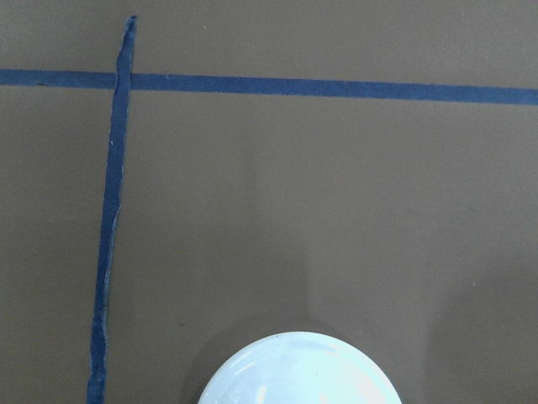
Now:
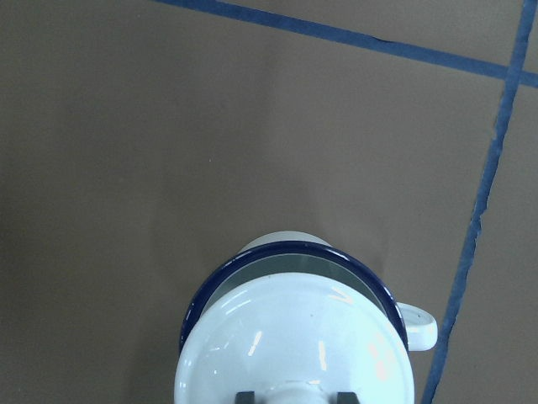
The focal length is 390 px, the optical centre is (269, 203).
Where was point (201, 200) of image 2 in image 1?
[477, 341]
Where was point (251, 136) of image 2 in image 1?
[521, 242]
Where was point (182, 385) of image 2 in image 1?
out of view
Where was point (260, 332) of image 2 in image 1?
out of view
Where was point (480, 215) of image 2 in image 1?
out of view
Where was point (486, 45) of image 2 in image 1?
out of view
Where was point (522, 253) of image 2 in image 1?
out of view
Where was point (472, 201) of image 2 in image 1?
out of view
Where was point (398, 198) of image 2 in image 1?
out of view
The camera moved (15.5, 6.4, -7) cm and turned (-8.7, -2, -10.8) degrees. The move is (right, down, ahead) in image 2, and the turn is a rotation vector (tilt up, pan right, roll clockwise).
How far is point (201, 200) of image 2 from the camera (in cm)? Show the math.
Match in image 1: (477, 341)
Lens distortion: small
Without the rotation = (477, 341) rotated by (8.7, 2, 10.8) degrees = (461, 315)
Parallax in x = 461 - 201 = 260 px
Pixels from centre = 461 - 269 = 192 px
Depth = (focal length * move right - pixels from centre * move ahead) / parallax = (390 * 15.5 - 192 * (-7)) / 260 = (6045 - (-1344)) / 260 = 7389 / 260 = 28.4 cm
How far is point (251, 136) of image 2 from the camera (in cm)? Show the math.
Match in image 1: (521, 242)
Lens distortion: small
Without the rotation = (521, 242) rotated by (8.7, 2, 10.8) degrees = (531, 231)
Parallax in x = 531 - 251 = 280 px
Pixels from centre = 531 - 269 = 262 px
Depth = (focal length * move right - pixels from centre * move ahead) / parallax = (390 * 15.5 - 262 * (-7)) / 280 = (6045 - (-1834)) / 280 = 7879 / 280 = 28.1 cm
